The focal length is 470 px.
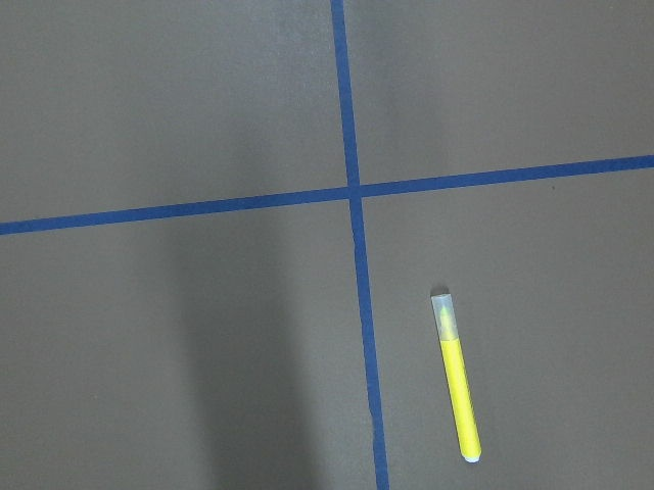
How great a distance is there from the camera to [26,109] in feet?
1.31

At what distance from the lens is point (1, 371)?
0.40 meters

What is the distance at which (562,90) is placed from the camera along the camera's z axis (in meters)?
0.38

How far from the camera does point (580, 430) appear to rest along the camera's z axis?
379 millimetres

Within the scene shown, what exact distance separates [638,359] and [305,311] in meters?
0.27

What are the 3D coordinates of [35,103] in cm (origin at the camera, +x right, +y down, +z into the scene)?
(-24.8, -11.9, 40.0)

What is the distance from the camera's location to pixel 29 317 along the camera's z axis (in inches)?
15.69

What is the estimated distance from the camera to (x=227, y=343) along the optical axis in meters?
0.39

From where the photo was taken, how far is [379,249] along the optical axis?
0.39 meters

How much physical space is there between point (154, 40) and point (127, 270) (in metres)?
0.20

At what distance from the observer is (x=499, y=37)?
0.38 m

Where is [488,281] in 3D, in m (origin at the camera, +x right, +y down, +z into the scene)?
(0.131, 0.031, 0.383)

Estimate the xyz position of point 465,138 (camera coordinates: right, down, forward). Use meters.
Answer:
(0.113, -0.086, 0.384)

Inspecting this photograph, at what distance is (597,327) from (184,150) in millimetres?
367

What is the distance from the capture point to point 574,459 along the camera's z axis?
0.38 meters

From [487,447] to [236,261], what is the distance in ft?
0.84

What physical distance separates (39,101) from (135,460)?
12.39 inches

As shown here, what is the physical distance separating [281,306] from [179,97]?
0.20 metres
